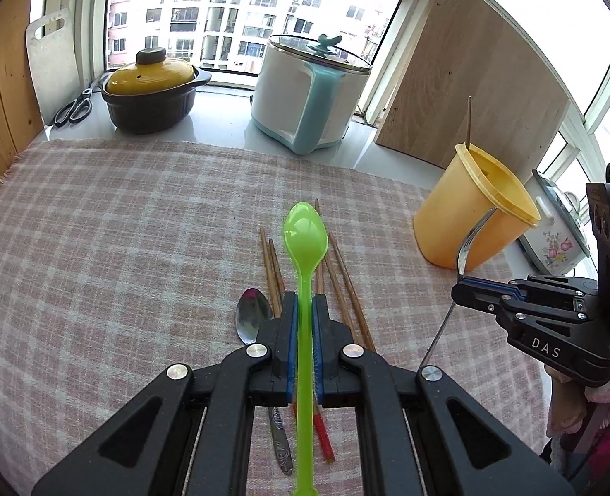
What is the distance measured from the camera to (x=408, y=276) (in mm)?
291

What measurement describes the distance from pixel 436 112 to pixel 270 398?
541 millimetres

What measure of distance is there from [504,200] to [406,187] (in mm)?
212

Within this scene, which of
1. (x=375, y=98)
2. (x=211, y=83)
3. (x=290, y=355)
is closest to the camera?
(x=290, y=355)

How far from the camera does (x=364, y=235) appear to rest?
0.31m

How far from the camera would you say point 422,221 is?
1.048 feet

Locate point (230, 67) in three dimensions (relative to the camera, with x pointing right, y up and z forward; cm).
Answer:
(-16.3, 39.2, 43.7)

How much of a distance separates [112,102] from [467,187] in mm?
463

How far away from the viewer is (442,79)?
1.171 ft

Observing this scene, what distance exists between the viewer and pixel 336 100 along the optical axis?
30.3 centimetres

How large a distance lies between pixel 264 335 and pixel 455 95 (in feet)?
1.79

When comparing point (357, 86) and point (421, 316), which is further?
point (357, 86)

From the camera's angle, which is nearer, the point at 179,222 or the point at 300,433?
the point at 300,433

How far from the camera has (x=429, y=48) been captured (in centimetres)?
31.3

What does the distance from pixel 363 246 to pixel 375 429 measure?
0.26 m

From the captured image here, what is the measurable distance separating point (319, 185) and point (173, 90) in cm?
24.7

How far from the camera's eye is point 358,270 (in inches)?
10.82

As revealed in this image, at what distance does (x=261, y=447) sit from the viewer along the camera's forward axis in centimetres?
15.2

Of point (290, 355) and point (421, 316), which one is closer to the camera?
point (290, 355)

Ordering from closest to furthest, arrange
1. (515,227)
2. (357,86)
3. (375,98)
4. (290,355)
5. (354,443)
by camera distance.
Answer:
(290,355) → (354,443) → (515,227) → (357,86) → (375,98)

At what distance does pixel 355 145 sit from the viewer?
1.437 feet

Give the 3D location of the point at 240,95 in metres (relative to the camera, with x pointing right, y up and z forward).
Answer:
(-0.130, 0.308, 0.438)

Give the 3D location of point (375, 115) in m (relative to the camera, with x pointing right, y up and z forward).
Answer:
(0.157, 0.292, 0.497)
